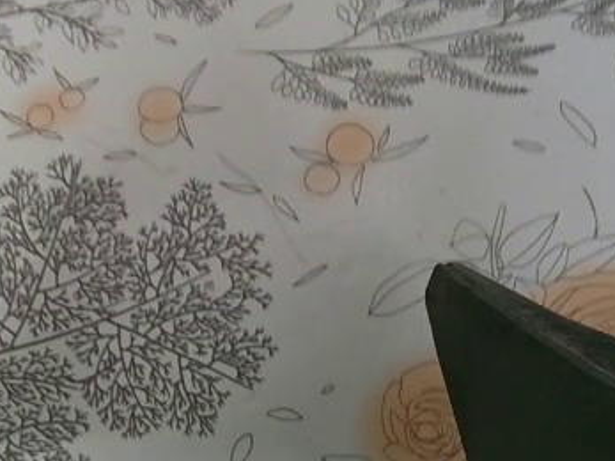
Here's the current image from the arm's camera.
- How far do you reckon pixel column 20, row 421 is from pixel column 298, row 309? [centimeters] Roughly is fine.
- Close to 7 cm.
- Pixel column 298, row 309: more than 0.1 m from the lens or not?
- yes
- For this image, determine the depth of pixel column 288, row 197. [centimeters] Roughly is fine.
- Around 17 cm.
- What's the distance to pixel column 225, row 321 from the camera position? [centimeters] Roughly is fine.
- Approximately 16 cm.
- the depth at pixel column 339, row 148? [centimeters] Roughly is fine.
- Somewhere near 17 cm.
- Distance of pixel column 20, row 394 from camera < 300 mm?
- yes
